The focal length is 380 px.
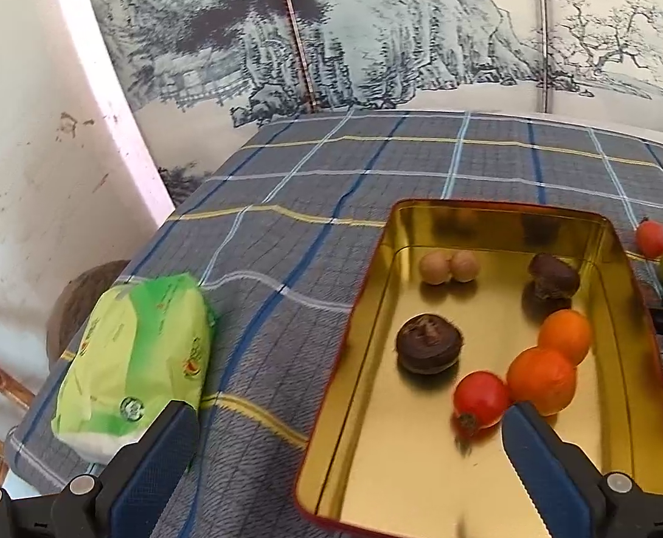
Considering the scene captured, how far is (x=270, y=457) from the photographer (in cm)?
18.3

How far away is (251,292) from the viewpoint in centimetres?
28.2

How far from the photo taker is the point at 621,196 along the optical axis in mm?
322

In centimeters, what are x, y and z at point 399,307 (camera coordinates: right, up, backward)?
(5.0, -2.8, -26.9)

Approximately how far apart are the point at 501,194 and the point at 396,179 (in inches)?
4.78

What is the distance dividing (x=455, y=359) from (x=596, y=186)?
305mm

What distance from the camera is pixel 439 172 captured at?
41.5 centimetres

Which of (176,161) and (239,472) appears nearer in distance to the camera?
(239,472)

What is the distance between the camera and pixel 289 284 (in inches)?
11.88

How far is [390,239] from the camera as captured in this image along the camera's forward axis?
0.274 meters

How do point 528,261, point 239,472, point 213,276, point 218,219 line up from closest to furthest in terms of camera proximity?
1. point 239,472
2. point 528,261
3. point 213,276
4. point 218,219

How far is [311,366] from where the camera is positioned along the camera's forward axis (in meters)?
0.241

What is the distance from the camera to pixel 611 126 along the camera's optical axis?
47.4 cm

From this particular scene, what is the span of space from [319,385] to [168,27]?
845 mm

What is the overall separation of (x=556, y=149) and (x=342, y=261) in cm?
34.5

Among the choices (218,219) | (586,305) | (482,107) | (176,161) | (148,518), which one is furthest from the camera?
(176,161)

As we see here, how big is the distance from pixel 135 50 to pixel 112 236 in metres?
0.501

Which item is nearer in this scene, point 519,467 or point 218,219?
point 519,467

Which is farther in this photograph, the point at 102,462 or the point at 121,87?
the point at 121,87

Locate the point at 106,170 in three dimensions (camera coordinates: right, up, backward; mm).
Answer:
(-621, 281, -876)

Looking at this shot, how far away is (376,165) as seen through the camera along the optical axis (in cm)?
45.4

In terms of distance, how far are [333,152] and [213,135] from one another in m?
0.487

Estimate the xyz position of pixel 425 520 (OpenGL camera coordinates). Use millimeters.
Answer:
(47, -127, -155)
